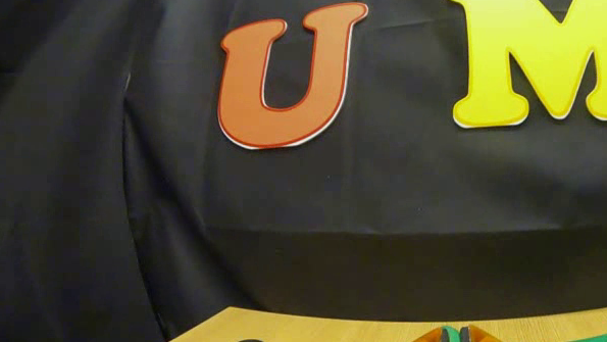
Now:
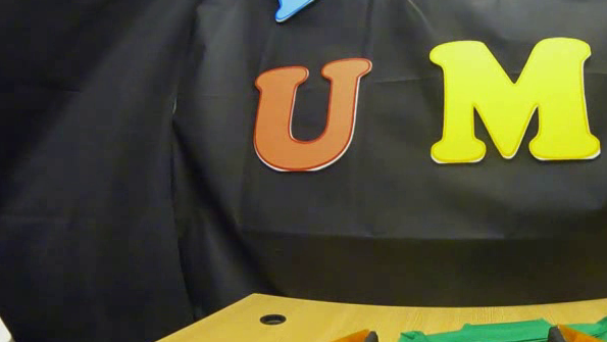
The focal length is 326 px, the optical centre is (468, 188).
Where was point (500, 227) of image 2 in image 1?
[554, 212]
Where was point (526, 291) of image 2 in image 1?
[586, 296]
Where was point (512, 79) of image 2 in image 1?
[557, 17]
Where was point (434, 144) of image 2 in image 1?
[456, 102]
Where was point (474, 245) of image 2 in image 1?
[519, 239]
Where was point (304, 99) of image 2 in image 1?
[281, 56]
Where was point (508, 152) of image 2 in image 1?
[559, 110]
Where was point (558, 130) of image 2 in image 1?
out of view
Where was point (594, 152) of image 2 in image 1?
out of view
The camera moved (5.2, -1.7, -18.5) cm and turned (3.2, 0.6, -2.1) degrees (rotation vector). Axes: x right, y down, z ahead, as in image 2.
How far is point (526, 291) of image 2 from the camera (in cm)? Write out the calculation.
Match in image 1: (586, 296)
Lens distortion: too large to triangulate
Estimated depth ≈ 63.7 cm
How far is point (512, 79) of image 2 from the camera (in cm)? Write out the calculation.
Match in image 1: (557, 17)
Lens distortion: too large to triangulate
Estimated depth ≈ 64.2 cm
